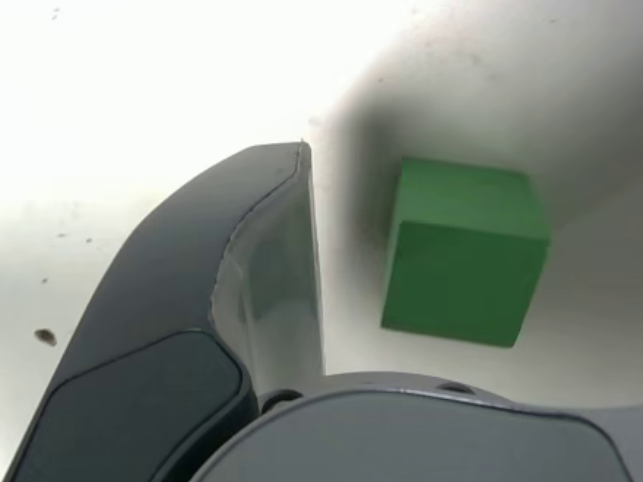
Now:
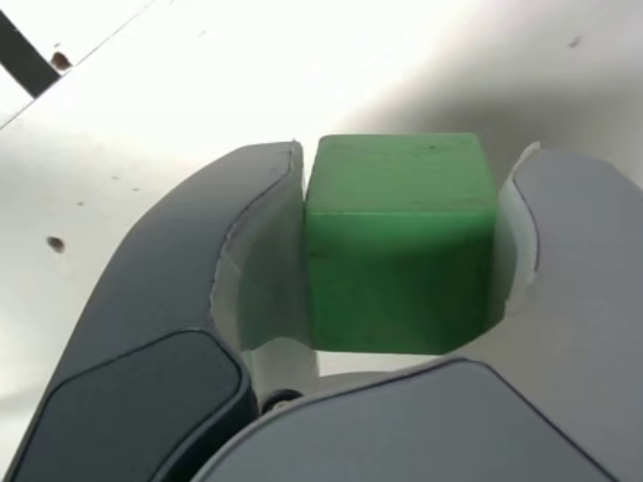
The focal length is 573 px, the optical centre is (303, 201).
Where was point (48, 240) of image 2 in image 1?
[38, 334]
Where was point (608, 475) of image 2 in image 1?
on the gripper
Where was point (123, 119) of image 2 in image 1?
[33, 161]
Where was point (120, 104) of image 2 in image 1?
[21, 145]
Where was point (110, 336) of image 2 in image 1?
on the gripper
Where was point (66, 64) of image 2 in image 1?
out of view
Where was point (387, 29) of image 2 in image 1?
out of view
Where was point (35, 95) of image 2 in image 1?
out of view
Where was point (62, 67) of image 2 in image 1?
out of view
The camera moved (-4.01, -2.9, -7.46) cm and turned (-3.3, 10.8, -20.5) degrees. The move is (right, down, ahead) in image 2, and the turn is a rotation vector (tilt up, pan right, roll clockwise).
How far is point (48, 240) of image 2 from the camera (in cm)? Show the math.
In image 1: (38, 334)
Lens distortion: small
With the camera's turn undone = (38, 334) rotated by (3.3, -10.8, 20.5) degrees = (-132, 181)
Shift in x = -132 - 48 = -180 px
Pixels from centre = -132 - 303 = -435 px
Depth = (focal length × move right - pixels from centre × move ahead) / shift = (573 × (-4.01) - (-435) × (-7.46)) / (-180) = (-2297.73 - 3245.1) / (-180) = -5542.83 / (-180) = 30.8 cm
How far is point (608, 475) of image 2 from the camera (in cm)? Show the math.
In image 1: it moves with the camera, so can't triangulate
Estimated depth ≈ 5.1 cm
